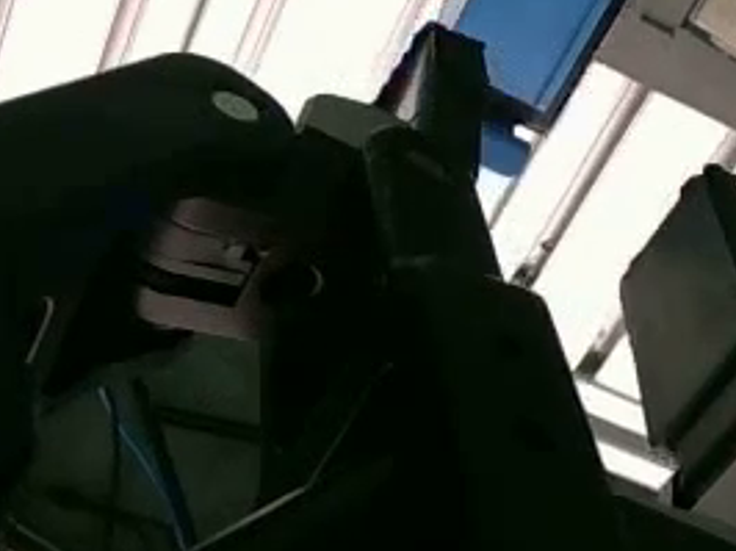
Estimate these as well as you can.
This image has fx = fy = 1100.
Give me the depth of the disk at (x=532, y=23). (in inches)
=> 7.2 inches from the camera.
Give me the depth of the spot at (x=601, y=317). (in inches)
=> 15.8 inches from the camera.
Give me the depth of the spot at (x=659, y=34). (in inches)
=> 12.7 inches from the camera.
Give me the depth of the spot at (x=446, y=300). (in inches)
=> 3.8 inches from the camera.
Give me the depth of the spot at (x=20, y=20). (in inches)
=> 14.6 inches from the camera.
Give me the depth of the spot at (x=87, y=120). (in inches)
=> 4.0 inches from the camera.
